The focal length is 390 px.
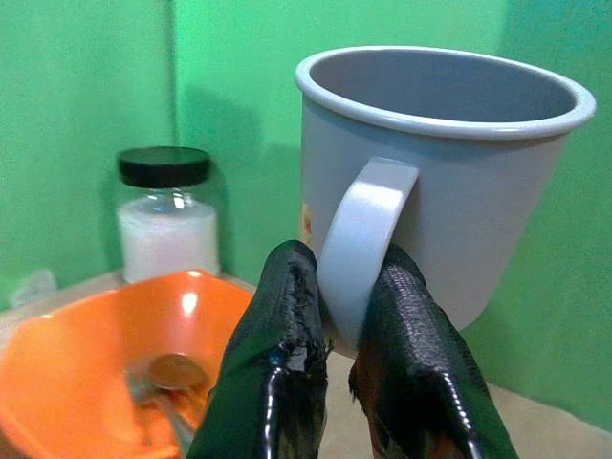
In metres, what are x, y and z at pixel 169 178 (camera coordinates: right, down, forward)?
(-0.135, -0.047, 0.383)

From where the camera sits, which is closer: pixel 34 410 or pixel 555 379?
pixel 34 410

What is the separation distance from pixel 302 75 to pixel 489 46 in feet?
0.741

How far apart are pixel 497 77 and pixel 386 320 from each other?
0.113 m

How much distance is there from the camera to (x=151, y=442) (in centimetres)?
25.9

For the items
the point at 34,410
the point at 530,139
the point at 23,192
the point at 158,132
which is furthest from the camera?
the point at 158,132

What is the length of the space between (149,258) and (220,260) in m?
0.099

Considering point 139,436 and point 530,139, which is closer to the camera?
point 530,139

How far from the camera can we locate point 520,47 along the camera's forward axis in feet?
0.861

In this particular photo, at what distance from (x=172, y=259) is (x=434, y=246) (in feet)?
1.202

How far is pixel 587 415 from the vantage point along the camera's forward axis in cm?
31.0

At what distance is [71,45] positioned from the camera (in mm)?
387

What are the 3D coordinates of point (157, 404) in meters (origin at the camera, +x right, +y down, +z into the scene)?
(-0.110, 0.132, 0.284)

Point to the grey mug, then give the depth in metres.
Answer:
[439, 182], 0.085 metres

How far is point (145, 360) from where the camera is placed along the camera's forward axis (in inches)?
12.61

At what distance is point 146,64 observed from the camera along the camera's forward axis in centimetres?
44.5

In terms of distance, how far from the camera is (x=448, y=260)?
0.327 ft

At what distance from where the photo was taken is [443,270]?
0.335ft
